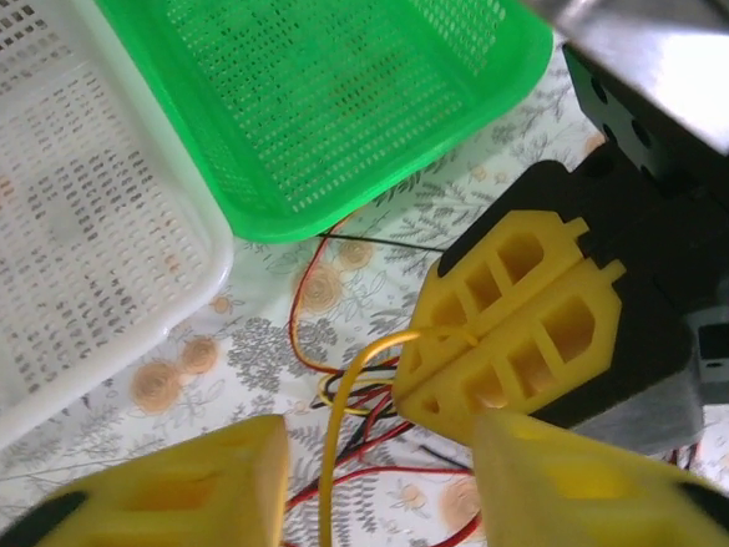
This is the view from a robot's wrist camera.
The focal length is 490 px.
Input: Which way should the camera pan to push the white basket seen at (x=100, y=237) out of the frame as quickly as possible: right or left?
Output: right
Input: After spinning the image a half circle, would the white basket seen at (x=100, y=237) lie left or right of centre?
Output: right
